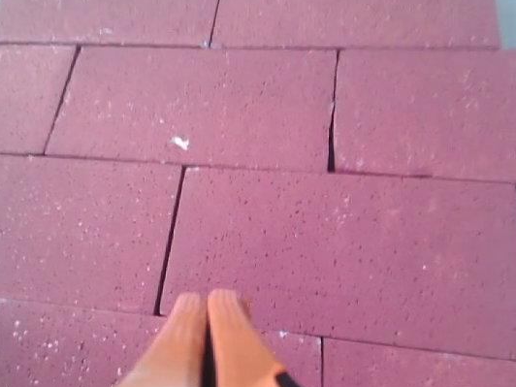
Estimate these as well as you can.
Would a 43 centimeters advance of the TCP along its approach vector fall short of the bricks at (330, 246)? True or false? false
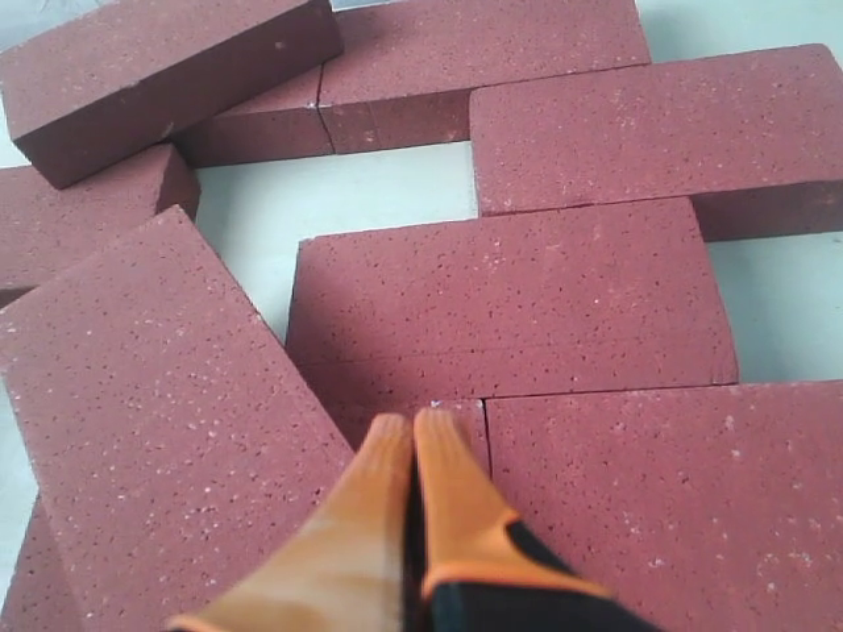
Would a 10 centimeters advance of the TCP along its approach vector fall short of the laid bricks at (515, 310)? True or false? true
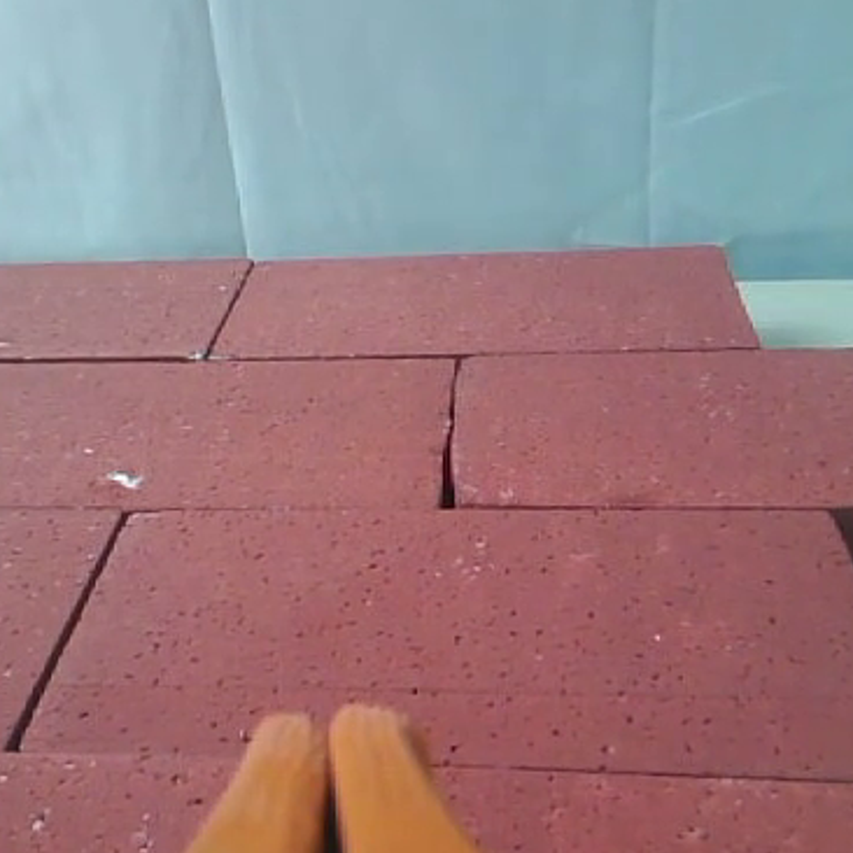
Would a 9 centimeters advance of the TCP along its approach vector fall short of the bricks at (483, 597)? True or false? true
